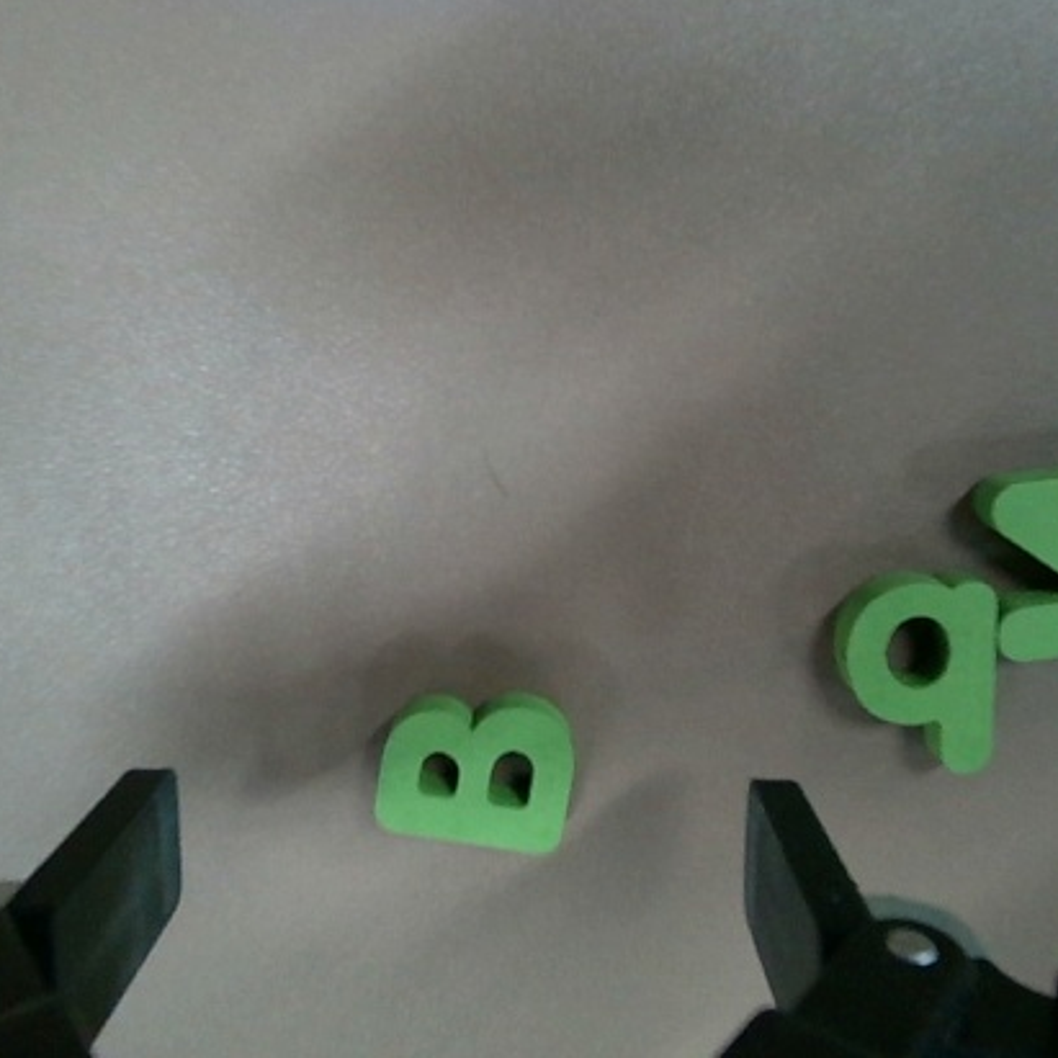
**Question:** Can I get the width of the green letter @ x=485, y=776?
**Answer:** around 3.1 centimetres

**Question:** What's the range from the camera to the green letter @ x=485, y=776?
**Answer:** around 16.3 centimetres

